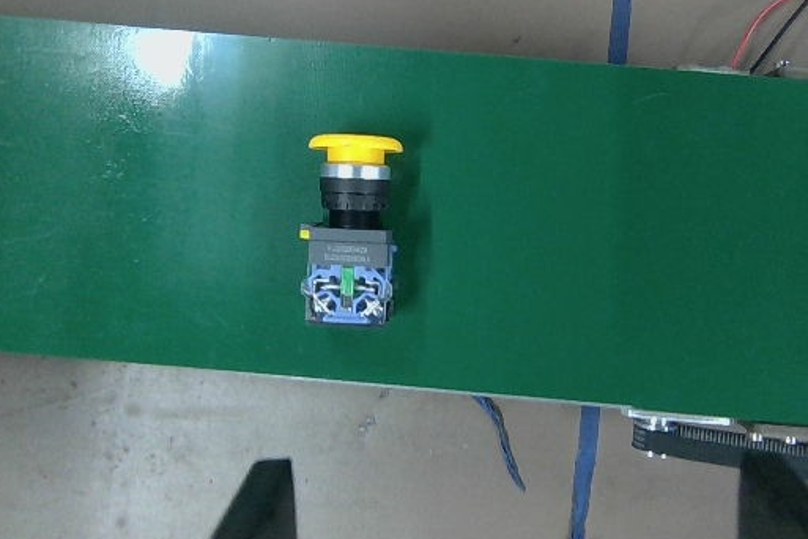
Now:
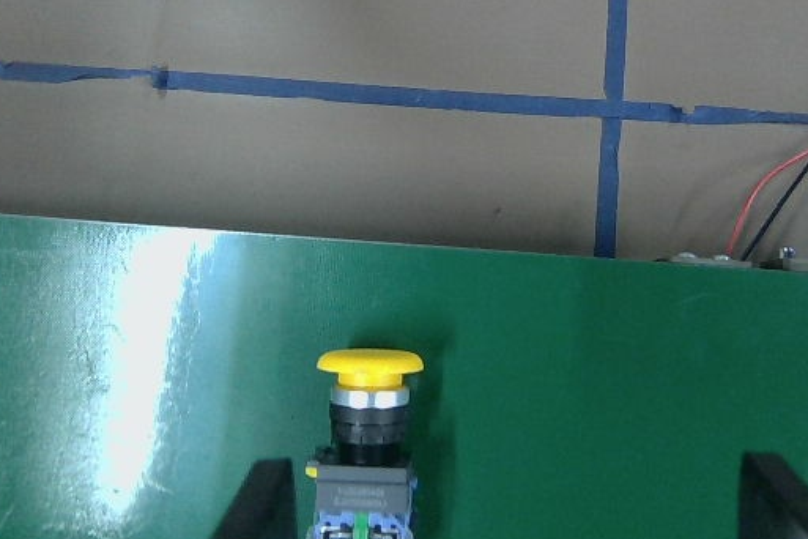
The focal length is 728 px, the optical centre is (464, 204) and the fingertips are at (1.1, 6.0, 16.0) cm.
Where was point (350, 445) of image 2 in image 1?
[338, 211]
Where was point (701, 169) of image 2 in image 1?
[709, 0]
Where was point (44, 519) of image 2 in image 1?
[72, 285]
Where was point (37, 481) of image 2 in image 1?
[64, 253]
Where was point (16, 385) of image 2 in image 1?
[42, 170]
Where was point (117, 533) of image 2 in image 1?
[136, 297]
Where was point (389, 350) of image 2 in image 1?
[374, 136]
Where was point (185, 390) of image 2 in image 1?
[191, 175]
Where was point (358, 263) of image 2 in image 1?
[346, 64]
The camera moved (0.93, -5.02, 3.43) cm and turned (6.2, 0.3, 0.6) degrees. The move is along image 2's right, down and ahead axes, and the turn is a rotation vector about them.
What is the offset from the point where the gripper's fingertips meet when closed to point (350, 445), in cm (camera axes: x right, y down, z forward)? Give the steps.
In image 1: (338, 211)
Lens distortion: small
With the camera's turn undone = (338, 211) rotated by (-6.2, -0.3, -0.6) degrees = (334, 292)
Disparity in y = 292 - 445 = -153 px
Pixels from centre = 292 - 204 = 88 px
Depth = (focal length × move down - pixels from centre × move ahead) / disparity = (728 × (-5.02) - 88 × 3.43) / (-153) = (-3654.56 - 301.84) / (-153) = -3956.4 / (-153) = 25.9 cm
Right of the camera = (x - centre x) × depth / focal length = (350 - 464) × 25.9 / 728 = -4.1 cm
Down from the camera = (y - centre y) × depth / focal length = (445 - 204) × 25.9 / 728 = 8.6 cm
From the fingertips = (right, down, depth) - fingertips = (-4.1, 8.6, 25.9) - (1.1, 6.0, 16.0) = (-5.2, 2.6, 9.9) cm
Between the fingers? no
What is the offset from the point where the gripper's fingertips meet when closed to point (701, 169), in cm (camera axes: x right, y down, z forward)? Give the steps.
In image 1: (709, 0)
Lens distortion: small
With the camera's turn undone = (709, 0) rotated by (-6.2, -0.3, -0.6) degrees = (697, 81)
Disparity in y = 81 - 169 = -88 px
Pixels from centre = 81 - 204 = -123 px
Depth = (focal length × move down - pixels from centre × move ahead) / disparity = (728 × (-5.02) - (-123) × 3.43) / (-88) = (-3654.56 - (-421.89)) / (-88) = -3232.67 / (-88) = 36.7 cm
Right of the camera = (x - centre x) × depth / focal length = (701 - 464) × 36.7 / 728 = 11.9 cm
Down from the camera = (y - centre y) × depth / focal length = (169 - 204) × 36.7 / 728 = -1.8 cm
From the fingertips = (right, down, depth) - fingertips = (11.9, -1.8, 36.7) - (1.1, 6.0, 16.0) = (10.8, -7.8, 20.7) cm
Between the fingers? no
